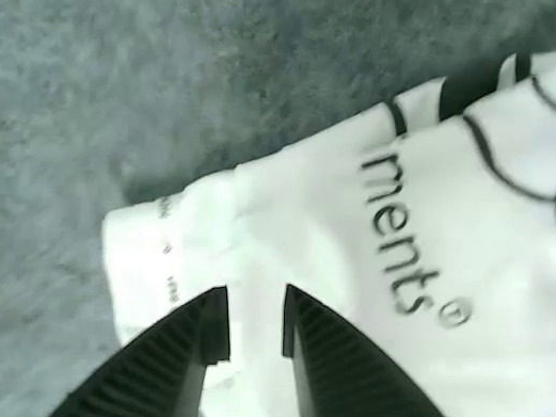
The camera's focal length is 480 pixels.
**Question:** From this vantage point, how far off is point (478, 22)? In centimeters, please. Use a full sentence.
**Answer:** In this image, the depth of point (478, 22) is roughly 17.9 cm.

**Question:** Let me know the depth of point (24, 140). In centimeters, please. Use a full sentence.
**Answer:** From the viewpoint of this photo, point (24, 140) is 17.8 cm away.

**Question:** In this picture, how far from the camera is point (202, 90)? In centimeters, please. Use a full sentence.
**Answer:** Point (202, 90) sits 17.8 cm from the camera.

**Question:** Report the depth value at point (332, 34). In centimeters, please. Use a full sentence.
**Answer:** The distance from the camera to point (332, 34) is 17.6 cm.

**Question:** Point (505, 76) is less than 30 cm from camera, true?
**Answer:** Yes

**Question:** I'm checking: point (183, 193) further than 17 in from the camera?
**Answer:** No

